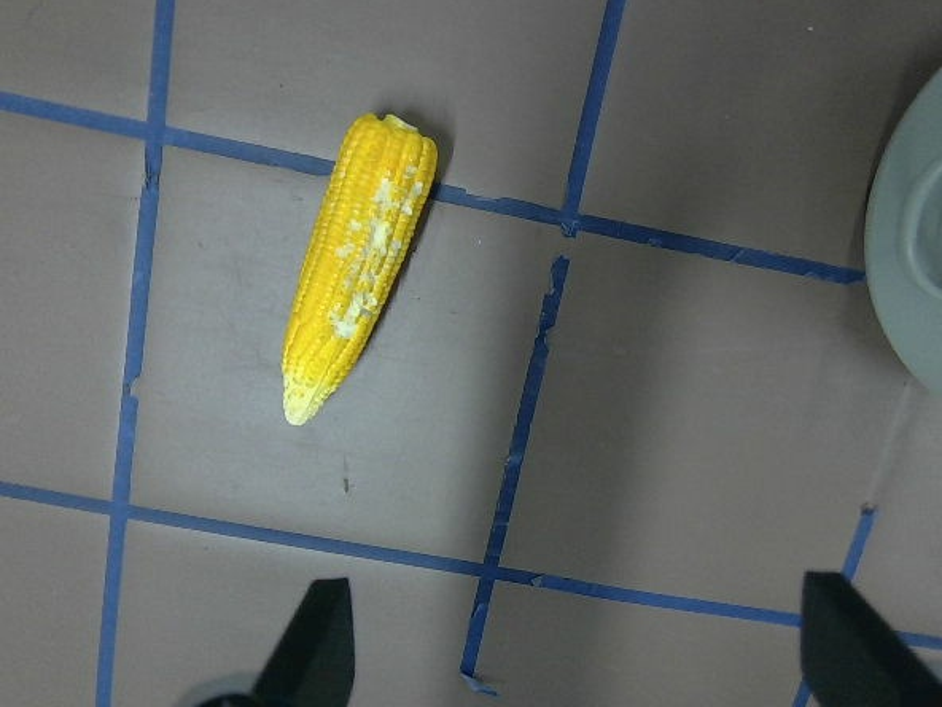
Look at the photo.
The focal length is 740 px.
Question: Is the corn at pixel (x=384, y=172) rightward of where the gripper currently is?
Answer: nope

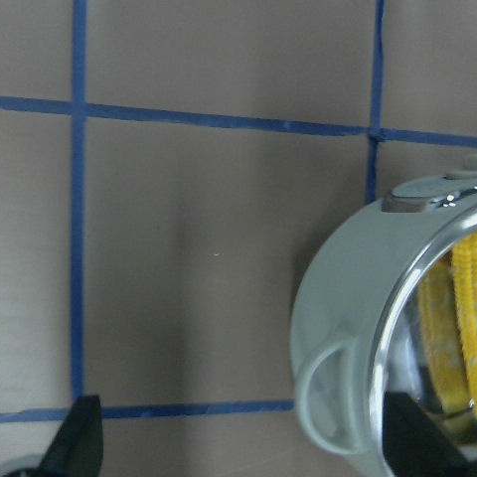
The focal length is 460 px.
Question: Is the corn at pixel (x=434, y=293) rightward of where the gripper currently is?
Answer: yep

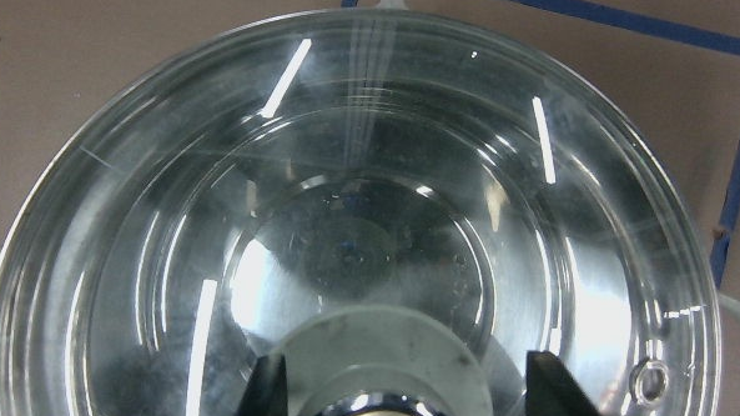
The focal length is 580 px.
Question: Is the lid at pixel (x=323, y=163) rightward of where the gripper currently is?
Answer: nope

